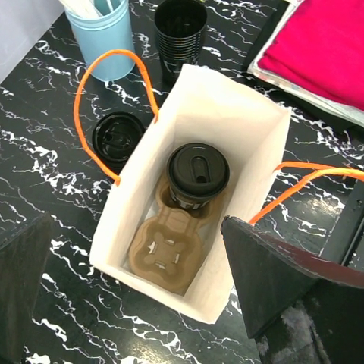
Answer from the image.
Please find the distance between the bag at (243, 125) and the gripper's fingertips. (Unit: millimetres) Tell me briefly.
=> About 236 millimeters.
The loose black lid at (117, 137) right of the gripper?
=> No.
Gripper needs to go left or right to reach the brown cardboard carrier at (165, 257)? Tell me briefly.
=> Should be right.
